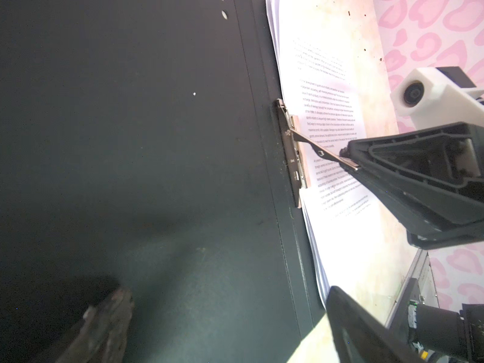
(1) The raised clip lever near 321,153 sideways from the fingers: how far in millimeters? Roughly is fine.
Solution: right: 90
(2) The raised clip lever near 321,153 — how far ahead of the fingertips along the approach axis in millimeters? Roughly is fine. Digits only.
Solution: 117
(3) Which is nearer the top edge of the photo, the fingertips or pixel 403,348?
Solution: the fingertips
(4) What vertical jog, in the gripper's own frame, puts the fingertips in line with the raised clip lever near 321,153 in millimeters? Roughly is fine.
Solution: up: 24
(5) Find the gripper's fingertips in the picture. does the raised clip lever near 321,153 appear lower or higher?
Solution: higher
